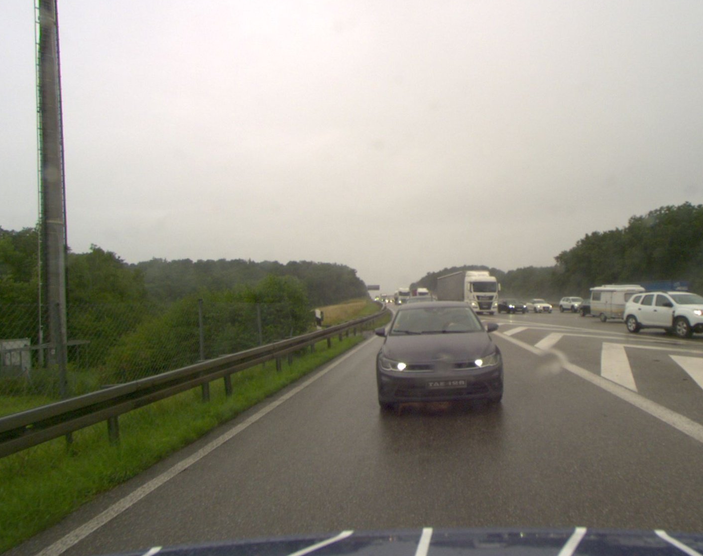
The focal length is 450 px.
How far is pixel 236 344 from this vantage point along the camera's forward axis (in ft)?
47.4

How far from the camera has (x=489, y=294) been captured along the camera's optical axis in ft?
130

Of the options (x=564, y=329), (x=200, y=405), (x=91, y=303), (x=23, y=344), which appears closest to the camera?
(x=200, y=405)

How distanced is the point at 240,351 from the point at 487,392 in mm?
10086

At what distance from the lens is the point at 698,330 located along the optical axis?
42.8ft

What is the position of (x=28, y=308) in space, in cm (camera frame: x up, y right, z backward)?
(-268, -2535, -4202)

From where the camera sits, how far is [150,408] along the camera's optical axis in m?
5.56

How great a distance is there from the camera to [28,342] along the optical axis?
3786cm

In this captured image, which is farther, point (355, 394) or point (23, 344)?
point (23, 344)

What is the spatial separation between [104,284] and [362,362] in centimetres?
5666

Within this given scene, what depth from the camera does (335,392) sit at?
8452 millimetres

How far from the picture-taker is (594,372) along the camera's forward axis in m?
8.04

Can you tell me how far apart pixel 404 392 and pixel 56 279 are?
42267 millimetres

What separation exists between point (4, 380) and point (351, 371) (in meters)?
27.0

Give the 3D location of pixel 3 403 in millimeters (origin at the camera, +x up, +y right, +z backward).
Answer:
(-6716, -17725, -27162)

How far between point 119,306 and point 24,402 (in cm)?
2078

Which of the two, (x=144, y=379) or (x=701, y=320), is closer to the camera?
(x=701, y=320)

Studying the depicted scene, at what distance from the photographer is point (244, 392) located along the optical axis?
8.67 metres

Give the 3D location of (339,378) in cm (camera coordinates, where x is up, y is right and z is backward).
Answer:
(-219, -13, -993)

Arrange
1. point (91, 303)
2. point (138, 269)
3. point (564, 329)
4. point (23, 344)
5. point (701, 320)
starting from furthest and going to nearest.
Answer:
point (138, 269) > point (91, 303) > point (23, 344) > point (564, 329) > point (701, 320)

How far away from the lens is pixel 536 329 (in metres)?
19.1

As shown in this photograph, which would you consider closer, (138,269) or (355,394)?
(355,394)

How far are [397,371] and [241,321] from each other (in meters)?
9.27
